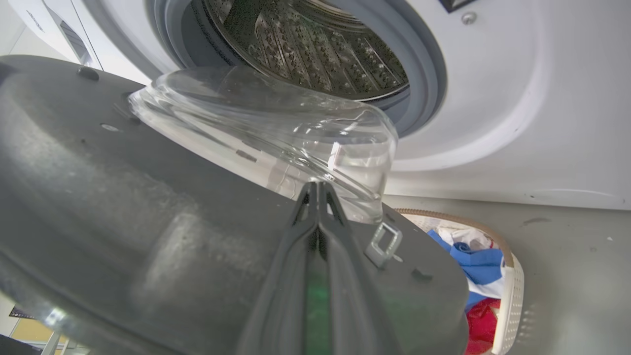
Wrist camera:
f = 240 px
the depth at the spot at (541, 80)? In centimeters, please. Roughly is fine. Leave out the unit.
17
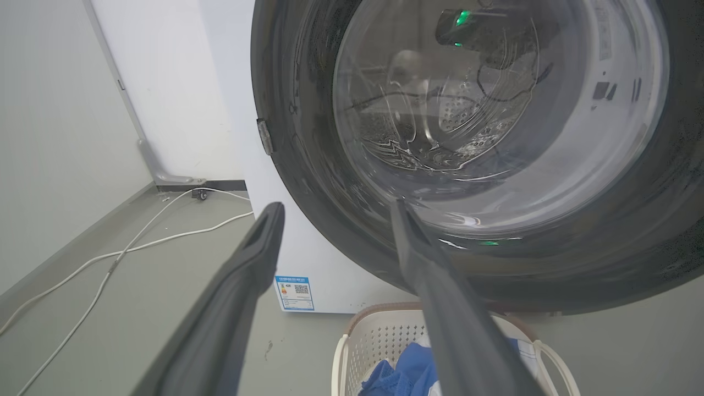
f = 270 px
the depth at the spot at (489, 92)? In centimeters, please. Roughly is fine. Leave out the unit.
37
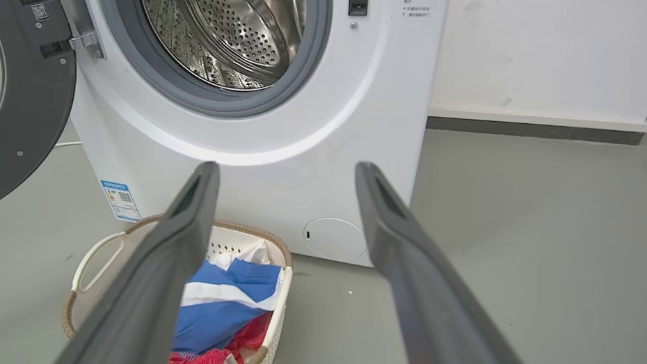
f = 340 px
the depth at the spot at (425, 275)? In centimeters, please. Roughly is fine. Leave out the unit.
8
